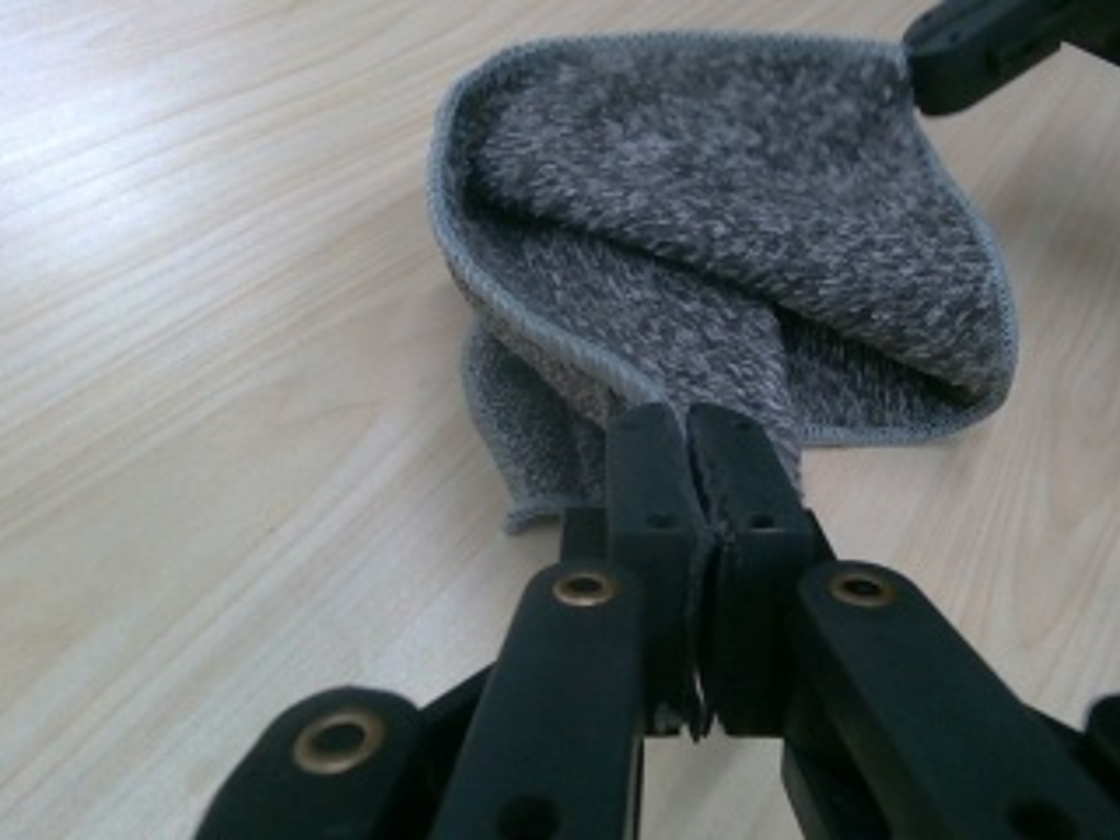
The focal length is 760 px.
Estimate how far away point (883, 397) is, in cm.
22.0
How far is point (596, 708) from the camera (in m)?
0.059
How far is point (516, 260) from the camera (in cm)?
19.4
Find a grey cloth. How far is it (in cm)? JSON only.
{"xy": [740, 229], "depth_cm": 19.5}
